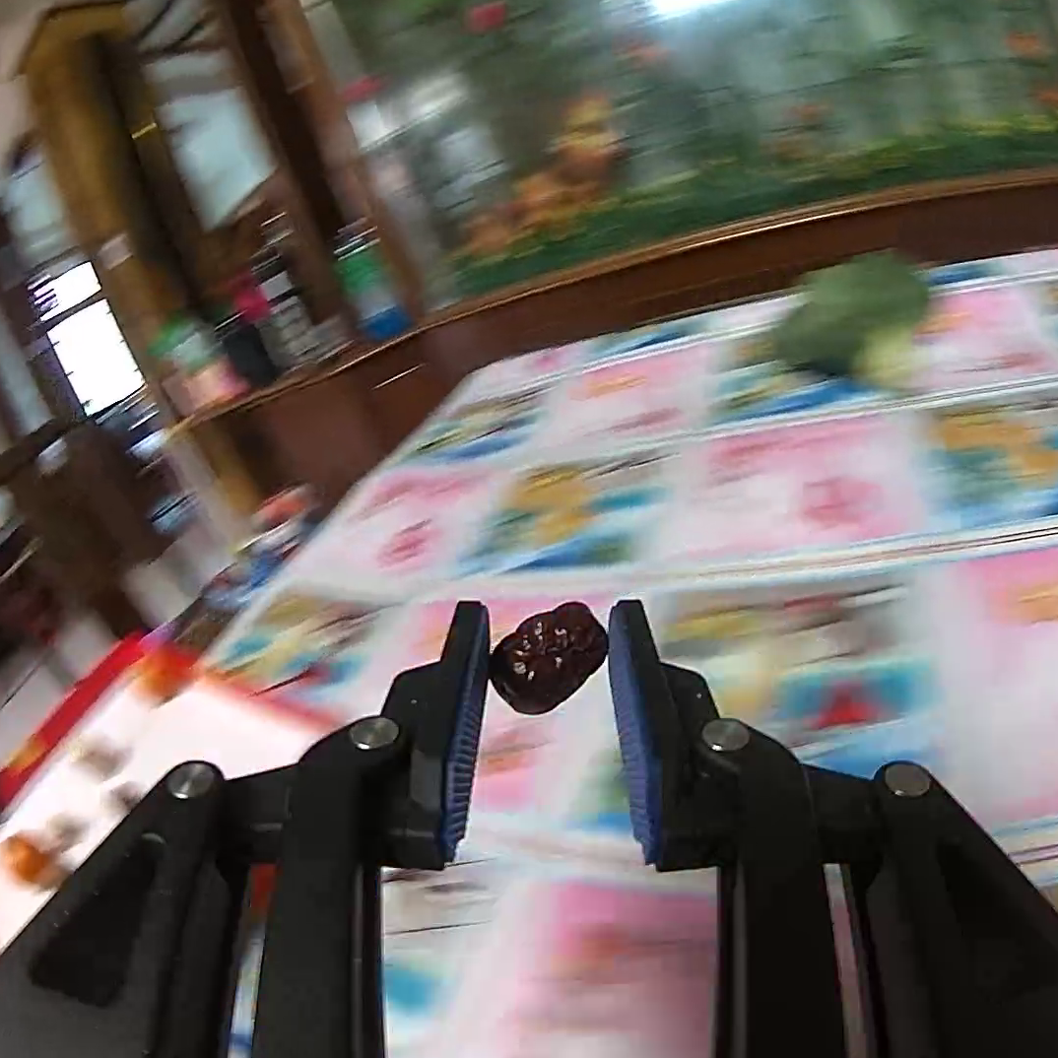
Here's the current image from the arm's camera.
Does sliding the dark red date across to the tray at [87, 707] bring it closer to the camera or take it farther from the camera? farther
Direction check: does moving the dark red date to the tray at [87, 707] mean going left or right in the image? left
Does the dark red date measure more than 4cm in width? no
